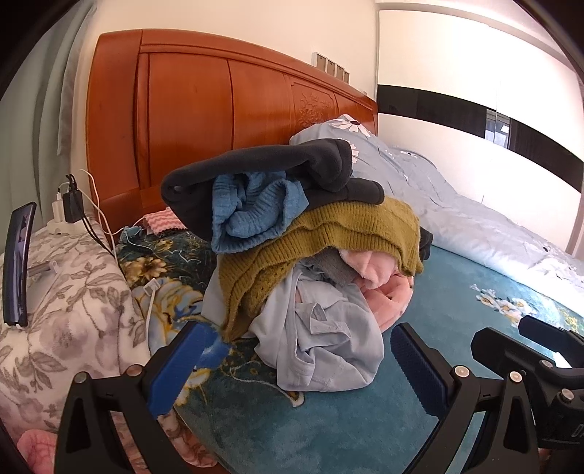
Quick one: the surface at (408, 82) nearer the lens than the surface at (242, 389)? no
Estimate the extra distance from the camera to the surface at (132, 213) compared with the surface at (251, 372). 21 cm
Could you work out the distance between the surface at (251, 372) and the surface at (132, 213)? 46 cm
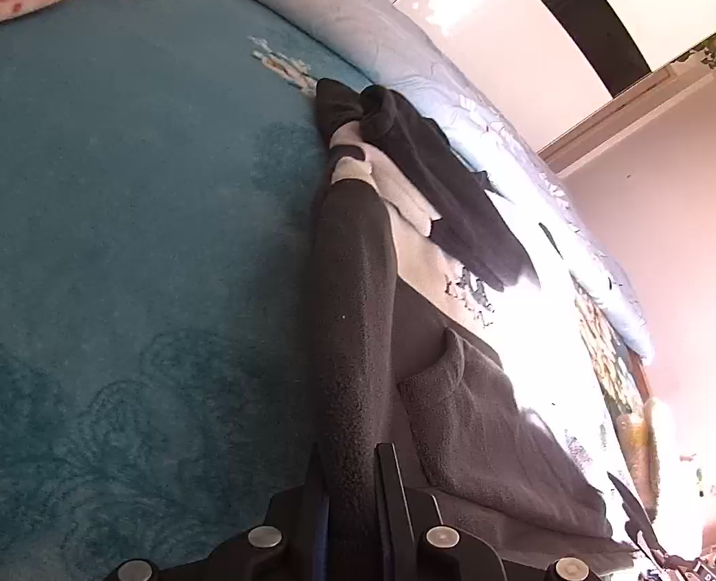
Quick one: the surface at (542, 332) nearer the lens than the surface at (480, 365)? no
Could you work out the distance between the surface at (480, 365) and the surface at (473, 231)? 15 cm
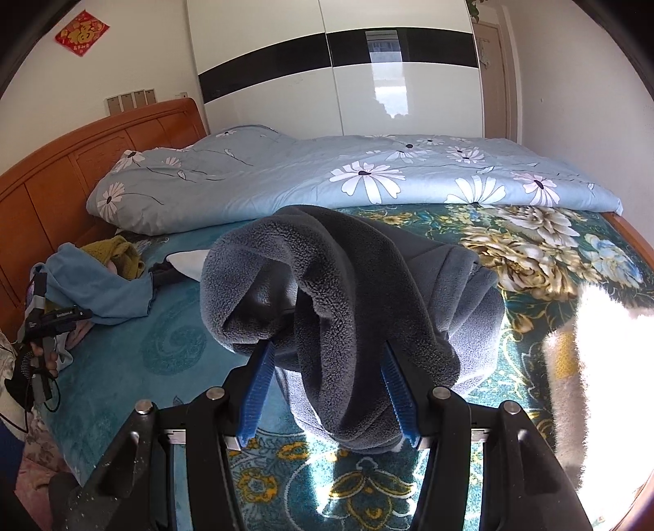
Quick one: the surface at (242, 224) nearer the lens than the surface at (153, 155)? yes
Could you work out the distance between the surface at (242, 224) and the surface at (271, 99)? 143 cm
